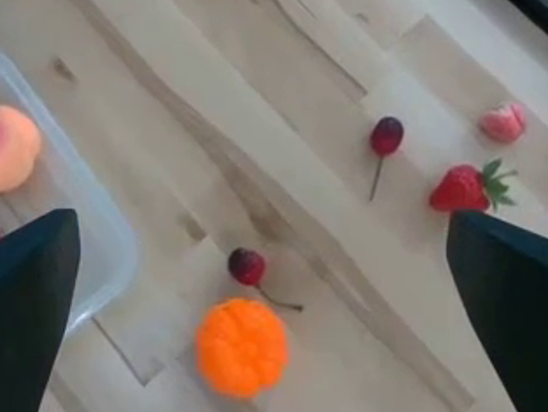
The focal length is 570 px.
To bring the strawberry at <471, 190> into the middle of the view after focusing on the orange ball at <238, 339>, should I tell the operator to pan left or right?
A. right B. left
A
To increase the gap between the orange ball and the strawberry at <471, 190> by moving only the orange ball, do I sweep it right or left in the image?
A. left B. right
A
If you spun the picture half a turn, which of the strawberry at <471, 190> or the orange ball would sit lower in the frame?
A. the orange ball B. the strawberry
B
